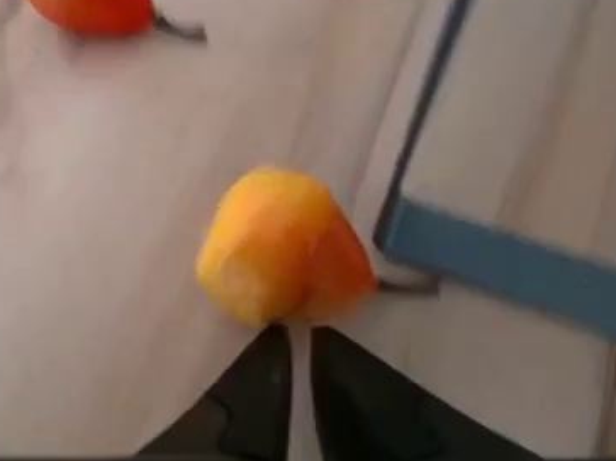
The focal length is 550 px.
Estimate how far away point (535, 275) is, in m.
0.120
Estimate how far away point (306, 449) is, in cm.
11.1
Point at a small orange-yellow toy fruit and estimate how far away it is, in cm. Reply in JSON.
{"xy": [284, 268], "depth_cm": 10.3}
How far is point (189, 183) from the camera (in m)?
0.134
